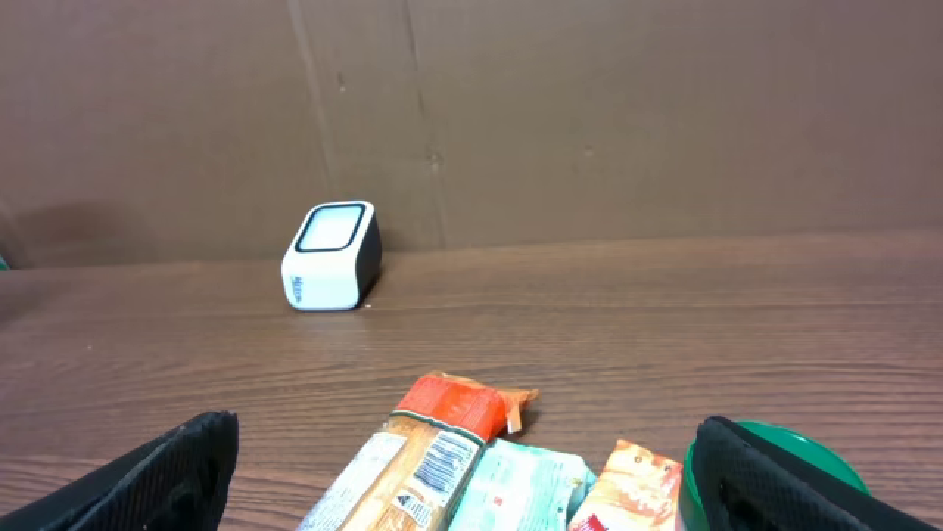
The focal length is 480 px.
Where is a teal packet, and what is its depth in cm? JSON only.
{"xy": [532, 481], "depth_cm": 27.3}
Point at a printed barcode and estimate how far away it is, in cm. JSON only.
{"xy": [450, 455], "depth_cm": 28.7}
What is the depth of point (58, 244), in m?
0.82
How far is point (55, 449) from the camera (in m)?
0.39
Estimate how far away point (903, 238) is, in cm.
51.4
